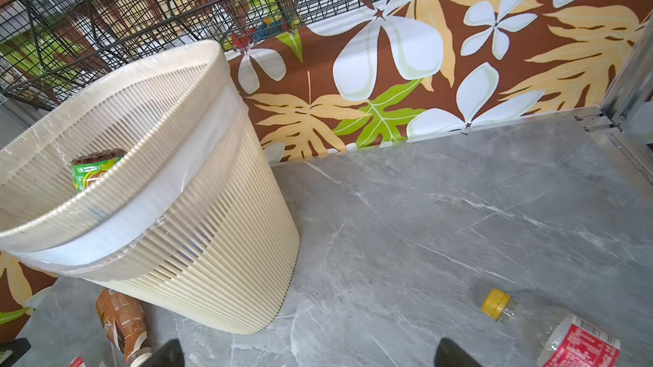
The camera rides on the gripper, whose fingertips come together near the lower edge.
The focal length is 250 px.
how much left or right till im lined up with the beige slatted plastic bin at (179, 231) 104 mm left.
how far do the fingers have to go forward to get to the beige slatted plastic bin Around 111 mm.
